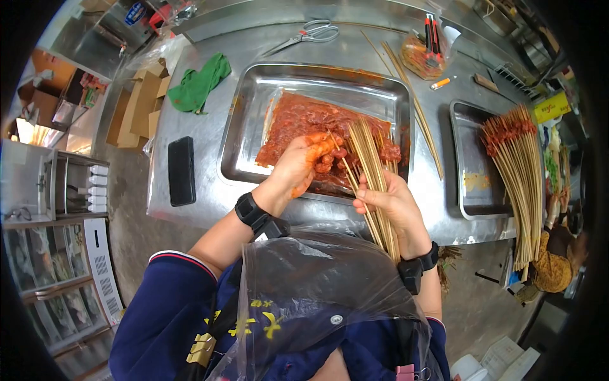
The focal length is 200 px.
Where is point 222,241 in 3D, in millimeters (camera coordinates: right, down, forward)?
(-115, 81, 278)

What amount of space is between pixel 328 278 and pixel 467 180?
44.1 cm

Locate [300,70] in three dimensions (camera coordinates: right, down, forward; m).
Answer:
(0.007, -0.276, 0.400)

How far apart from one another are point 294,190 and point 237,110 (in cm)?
23.7

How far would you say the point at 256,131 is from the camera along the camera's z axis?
0.424m

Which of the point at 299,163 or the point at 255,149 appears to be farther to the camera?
the point at 255,149

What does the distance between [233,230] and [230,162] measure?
16.6 cm

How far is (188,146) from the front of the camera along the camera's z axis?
43.0 centimetres

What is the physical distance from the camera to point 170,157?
0.438 meters

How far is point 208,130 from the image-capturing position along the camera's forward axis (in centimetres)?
43.9

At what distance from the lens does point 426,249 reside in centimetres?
23.6

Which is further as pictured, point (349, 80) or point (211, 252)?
point (349, 80)

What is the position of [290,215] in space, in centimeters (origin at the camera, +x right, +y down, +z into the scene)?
(-1.5, 5.5, 39.7)

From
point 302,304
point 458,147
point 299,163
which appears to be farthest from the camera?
point 458,147

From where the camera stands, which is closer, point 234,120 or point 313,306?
point 313,306

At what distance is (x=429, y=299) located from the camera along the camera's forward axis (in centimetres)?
23.4

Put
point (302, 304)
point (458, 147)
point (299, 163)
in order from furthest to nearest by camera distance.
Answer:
point (458, 147) → point (299, 163) → point (302, 304)

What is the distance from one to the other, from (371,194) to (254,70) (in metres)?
0.382

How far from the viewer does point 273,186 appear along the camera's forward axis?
27.0 cm

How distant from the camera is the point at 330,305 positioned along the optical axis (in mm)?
165

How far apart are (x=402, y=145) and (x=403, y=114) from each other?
7.6 centimetres

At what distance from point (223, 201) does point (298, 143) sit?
0.800ft

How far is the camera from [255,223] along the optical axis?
0.280m
